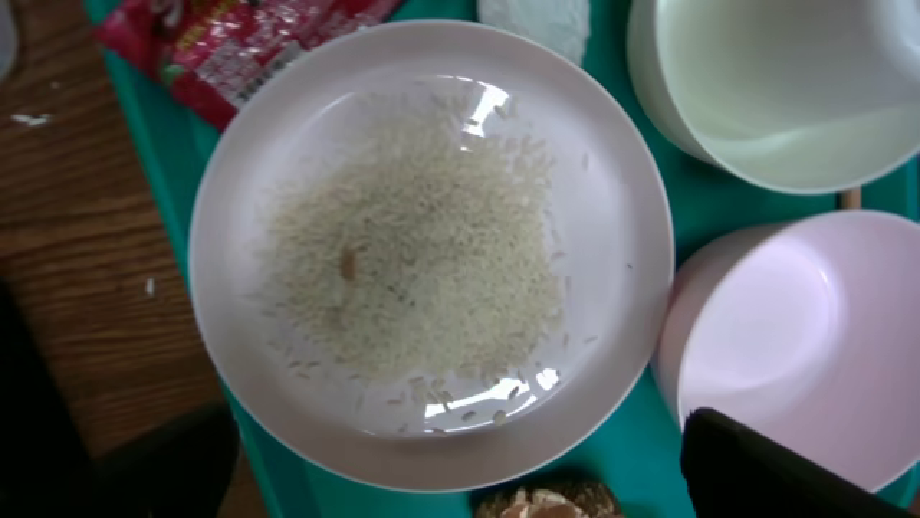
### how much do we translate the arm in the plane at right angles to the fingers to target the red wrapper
8.2 centimeters to the left; 6.9 centimeters up.

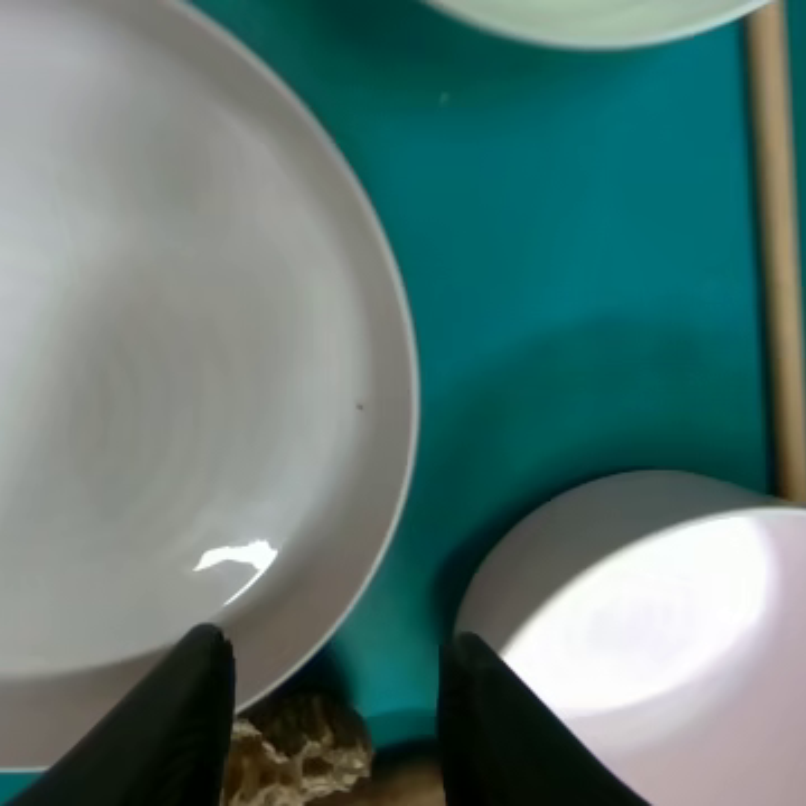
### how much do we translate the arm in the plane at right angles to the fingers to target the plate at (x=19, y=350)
7.3 centimeters to the left; 1.0 centimeters up.

